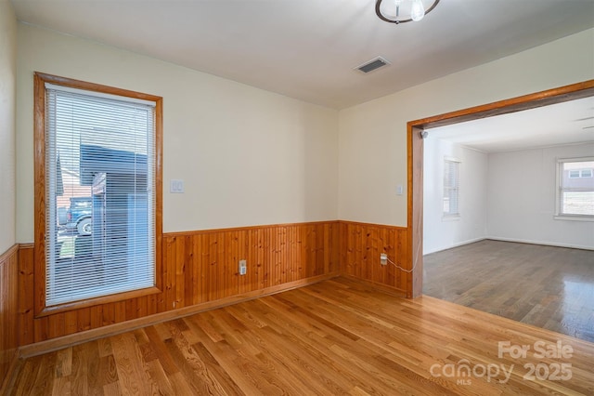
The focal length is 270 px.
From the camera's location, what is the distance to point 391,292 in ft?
11.3

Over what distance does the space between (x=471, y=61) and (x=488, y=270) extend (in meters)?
3.50

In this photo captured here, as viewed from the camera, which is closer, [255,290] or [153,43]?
[153,43]

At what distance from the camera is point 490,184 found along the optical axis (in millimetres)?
7672

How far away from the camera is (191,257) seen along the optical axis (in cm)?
284

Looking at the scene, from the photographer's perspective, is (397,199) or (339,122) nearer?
(397,199)

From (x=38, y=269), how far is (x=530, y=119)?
6.46 m

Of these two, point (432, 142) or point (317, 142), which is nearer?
point (317, 142)

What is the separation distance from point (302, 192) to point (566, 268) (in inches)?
190

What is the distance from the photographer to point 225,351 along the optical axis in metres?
2.14

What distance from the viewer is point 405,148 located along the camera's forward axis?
3.36 m

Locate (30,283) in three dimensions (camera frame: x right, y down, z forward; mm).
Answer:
(-2080, 662, 2094)

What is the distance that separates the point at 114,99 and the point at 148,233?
4.20ft

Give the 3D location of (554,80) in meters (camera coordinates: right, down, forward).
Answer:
(2.19, -1.00, 2.28)

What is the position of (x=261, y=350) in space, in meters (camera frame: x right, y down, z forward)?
(-0.29, 1.23, 2.16)

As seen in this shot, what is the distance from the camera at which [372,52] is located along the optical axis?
2.47m

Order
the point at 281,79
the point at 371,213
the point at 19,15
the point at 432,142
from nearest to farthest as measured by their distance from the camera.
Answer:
the point at 19,15 < the point at 281,79 < the point at 371,213 < the point at 432,142

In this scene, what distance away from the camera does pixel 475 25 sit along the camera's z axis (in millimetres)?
2066

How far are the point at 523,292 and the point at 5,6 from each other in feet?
18.5

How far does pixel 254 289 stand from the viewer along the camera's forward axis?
10.8 feet

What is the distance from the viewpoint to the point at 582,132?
17.2ft

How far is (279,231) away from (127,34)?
2.51m

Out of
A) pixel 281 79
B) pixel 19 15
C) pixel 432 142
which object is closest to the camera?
pixel 19 15
